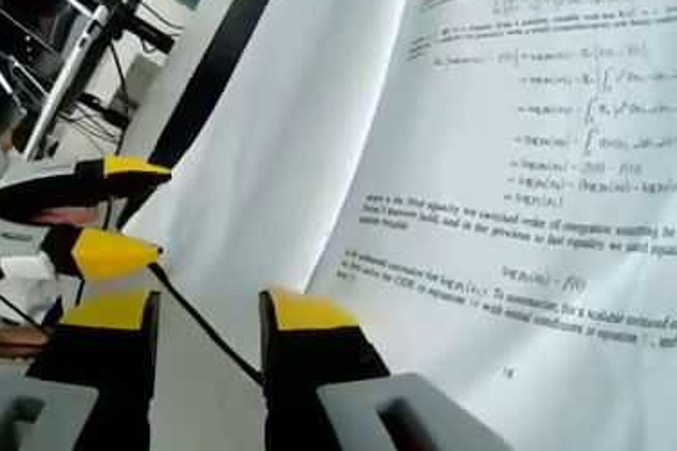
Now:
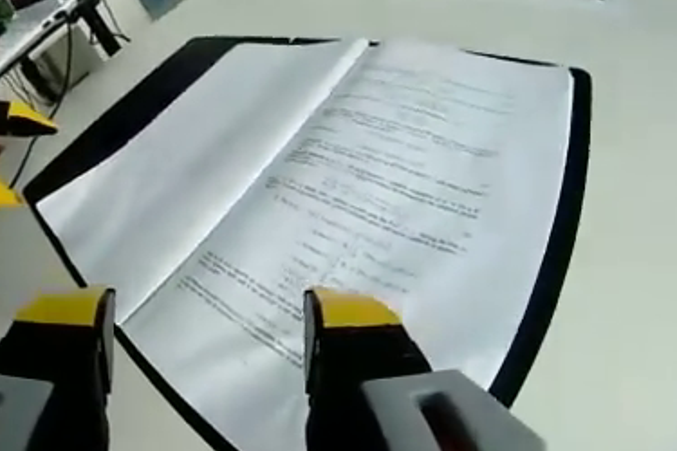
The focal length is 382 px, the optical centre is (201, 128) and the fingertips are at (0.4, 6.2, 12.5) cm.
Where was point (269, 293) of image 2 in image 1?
[509, 221]
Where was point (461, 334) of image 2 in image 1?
out of view
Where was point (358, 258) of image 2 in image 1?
[617, 89]
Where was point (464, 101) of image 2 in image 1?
out of view
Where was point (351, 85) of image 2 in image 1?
out of view
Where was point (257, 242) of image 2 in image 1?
[445, 143]
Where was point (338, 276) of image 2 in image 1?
[606, 133]
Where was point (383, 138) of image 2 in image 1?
out of view
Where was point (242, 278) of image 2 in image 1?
[450, 216]
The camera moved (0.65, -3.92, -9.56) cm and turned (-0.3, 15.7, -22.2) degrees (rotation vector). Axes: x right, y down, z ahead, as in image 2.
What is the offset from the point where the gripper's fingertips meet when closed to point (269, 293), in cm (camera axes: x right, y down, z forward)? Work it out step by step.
Match in image 1: (509, 221)
Lens distortion: too large to triangulate
Depth by eye ≈ 18.3 cm
Right of the camera ≈ 3.6 cm
Down from the camera ≈ 8.6 cm
From the fingertips = (right, down, depth) - fingertips = (3.6, 8.6, 18.3) - (0.4, 6.2, 12.5) = (3.2, 2.4, 5.8) cm
Would the fingertips close on that exact spot? no
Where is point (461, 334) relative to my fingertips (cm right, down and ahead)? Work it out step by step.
Match in image 1: out of view, so can't triangulate
Depth by eye ≈ 11.6 cm
Right of the camera ≈ 11.0 cm
Down from the camera ≈ 8.8 cm
From the fingertips = (right, down, depth) - fingertips = (11.0, 8.8, 11.6) - (0.4, 6.2, 12.5) = (10.6, 2.6, -0.9) cm
Would the fingertips close on that exact spot? no
